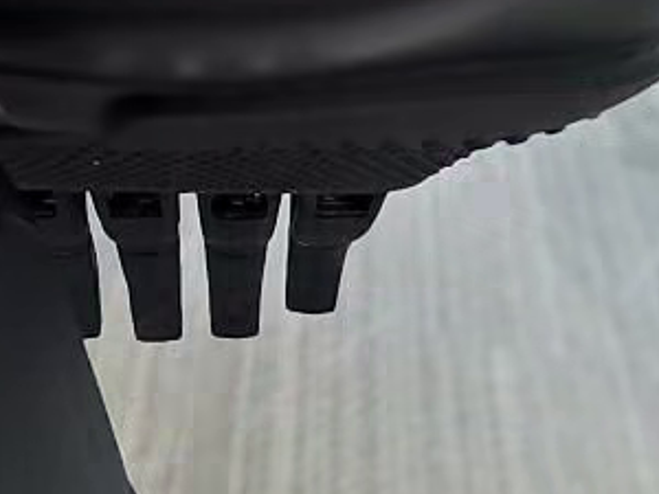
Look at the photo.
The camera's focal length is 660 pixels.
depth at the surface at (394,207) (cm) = 82.7
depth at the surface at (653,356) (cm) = 81.1
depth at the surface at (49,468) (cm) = 6.6
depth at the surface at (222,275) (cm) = 14.3
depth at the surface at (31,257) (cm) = 6.7
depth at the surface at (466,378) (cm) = 73.0
